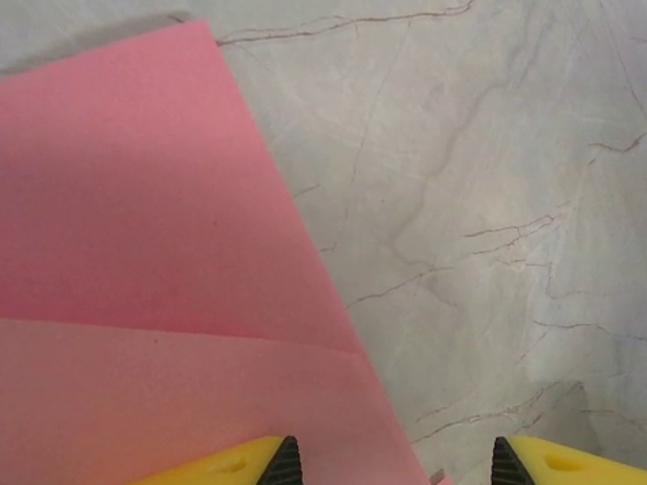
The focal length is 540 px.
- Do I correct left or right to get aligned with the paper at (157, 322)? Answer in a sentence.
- To bring the tool in line with the paper at (157, 322), nudge it left.
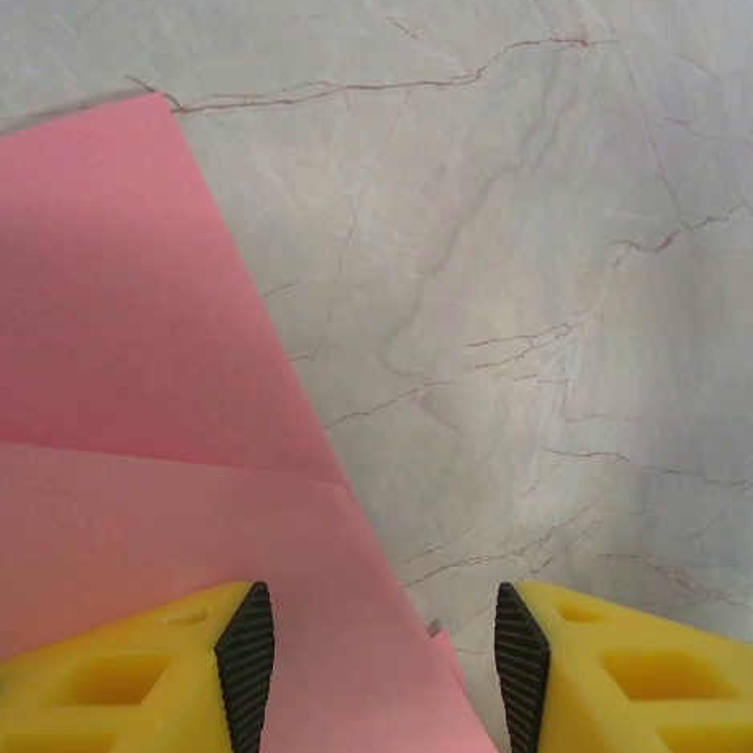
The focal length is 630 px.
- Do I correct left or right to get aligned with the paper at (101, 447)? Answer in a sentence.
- To bring the tool in line with the paper at (101, 447), nudge it left.
